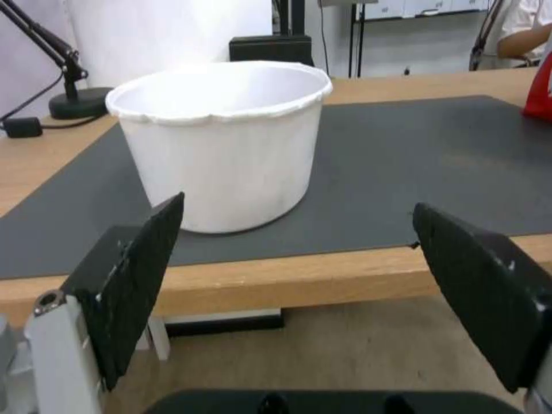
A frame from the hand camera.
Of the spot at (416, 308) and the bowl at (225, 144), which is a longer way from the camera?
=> the spot at (416, 308)
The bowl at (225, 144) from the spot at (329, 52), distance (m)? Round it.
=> 2.92 metres
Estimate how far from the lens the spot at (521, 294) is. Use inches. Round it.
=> 3 inches
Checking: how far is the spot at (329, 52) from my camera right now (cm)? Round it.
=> 284 centimetres
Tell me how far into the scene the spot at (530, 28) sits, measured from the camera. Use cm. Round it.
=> 165 centimetres
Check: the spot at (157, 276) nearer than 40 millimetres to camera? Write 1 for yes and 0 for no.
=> 0
